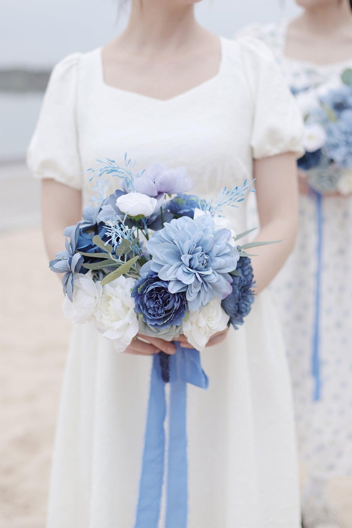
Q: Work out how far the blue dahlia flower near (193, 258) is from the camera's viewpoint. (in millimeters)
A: It's 1013 mm away.
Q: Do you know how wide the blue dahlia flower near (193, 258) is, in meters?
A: I'd put it at 0.119 m.
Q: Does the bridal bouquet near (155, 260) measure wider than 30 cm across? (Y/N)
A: N
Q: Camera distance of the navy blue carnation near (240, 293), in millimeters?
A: Somewhere near 1088 mm.
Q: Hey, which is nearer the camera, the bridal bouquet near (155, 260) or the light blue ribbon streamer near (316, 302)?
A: The bridal bouquet sits closer.
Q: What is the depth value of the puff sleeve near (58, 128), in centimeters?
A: That's 130.1 cm.
